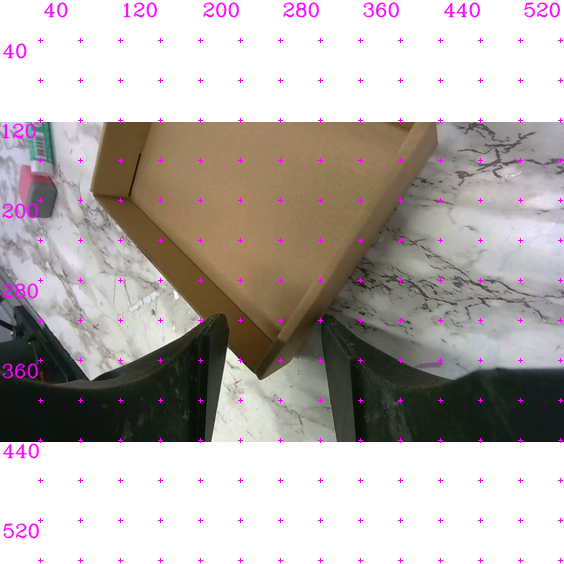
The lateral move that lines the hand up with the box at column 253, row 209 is 1.3 cm left.
